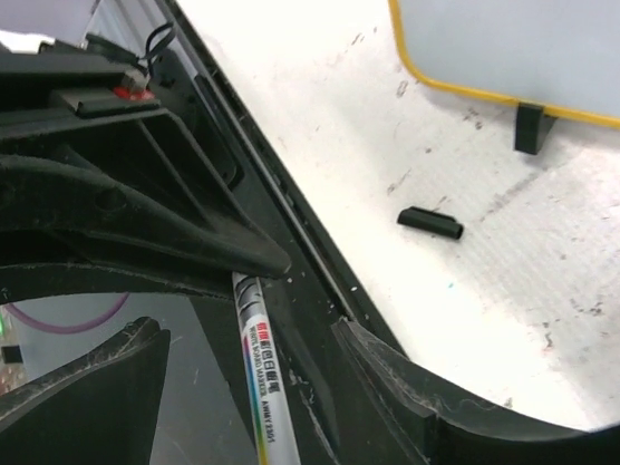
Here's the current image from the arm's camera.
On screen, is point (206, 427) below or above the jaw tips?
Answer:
In the camera image, point (206, 427) is below the jaw tips.
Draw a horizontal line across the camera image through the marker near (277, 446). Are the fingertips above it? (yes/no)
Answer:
Yes.
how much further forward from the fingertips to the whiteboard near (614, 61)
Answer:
12.6 cm forward.
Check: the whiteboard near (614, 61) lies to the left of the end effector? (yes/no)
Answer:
No.
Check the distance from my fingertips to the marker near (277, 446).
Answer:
Around 3.8 cm, I'd say.
